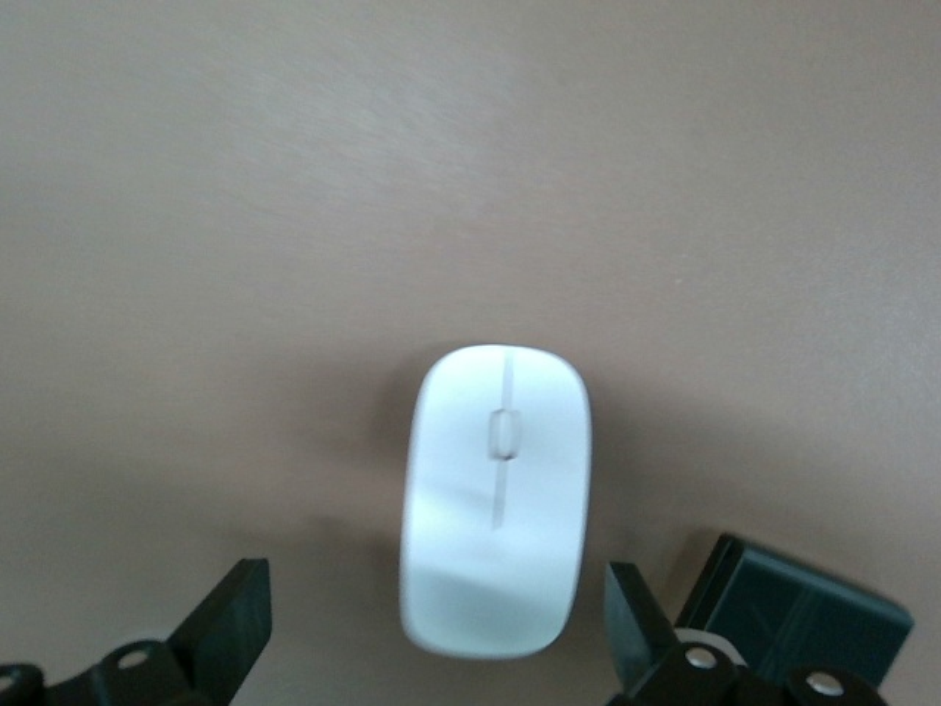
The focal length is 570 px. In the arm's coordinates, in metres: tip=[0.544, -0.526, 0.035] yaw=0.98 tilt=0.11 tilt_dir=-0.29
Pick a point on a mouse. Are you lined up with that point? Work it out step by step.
Mouse: at (496, 497)
Spot straight below the gripper: (441, 536)
Offset right in the image ≈ 0.019 m
Offset up in the image ≈ 0.014 m
Image right, in the arm's axes = (cos(yaw), sin(yaw)) = (cos(0.98), sin(0.98)) = (0.557, 0.830)
Image up, in the arm's axes = (-sin(yaw), cos(yaw)) = (-0.830, 0.557)
Move = offset right * image right + offset up * image up = 0.019 * (0.557, 0.830) + 0.014 * (-0.830, 0.557) = (-0.001, 0.024) m
New position = tip + move = (0.544, -0.526) + (-0.001, 0.024) = (0.543, -0.502) m
Length of the move = sqrt((-0.001)^2 + 0.024^2) = 0.024 m
Lined up (within 0.02 m)? 0.024 >= 0.02, so no
